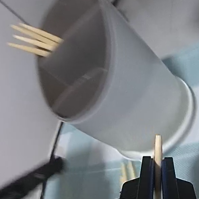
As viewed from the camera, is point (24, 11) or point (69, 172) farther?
point (24, 11)

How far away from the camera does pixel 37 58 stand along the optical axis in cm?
23.3

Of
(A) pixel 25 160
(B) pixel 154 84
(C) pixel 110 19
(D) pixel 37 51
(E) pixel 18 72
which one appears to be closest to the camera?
(C) pixel 110 19

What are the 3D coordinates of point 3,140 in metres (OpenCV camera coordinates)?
(-0.556, 0.215, 1.075)

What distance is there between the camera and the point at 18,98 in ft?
3.982

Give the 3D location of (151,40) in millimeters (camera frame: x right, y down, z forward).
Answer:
(306, -366, 1239)

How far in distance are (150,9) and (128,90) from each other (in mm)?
1618

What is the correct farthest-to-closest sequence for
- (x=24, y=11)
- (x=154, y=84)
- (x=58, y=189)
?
1. (x=24, y=11)
2. (x=58, y=189)
3. (x=154, y=84)

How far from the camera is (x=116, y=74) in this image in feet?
0.507

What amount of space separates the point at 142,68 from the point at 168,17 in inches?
50.19

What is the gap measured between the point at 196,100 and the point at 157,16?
52.76 inches

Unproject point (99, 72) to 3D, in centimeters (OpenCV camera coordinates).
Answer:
(-0.1, -2.1, 16.6)

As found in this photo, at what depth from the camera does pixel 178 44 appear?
1.014m

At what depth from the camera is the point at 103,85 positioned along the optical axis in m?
0.156

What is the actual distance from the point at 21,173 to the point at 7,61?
0.658 metres

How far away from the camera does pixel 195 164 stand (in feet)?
0.577

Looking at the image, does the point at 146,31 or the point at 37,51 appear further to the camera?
the point at 146,31

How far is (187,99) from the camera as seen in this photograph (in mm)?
211

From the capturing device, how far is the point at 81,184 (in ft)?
0.967

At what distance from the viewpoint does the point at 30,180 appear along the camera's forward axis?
16.8 centimetres

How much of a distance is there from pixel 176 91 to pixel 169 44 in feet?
3.184

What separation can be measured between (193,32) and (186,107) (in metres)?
0.937

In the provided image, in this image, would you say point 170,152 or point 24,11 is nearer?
point 170,152
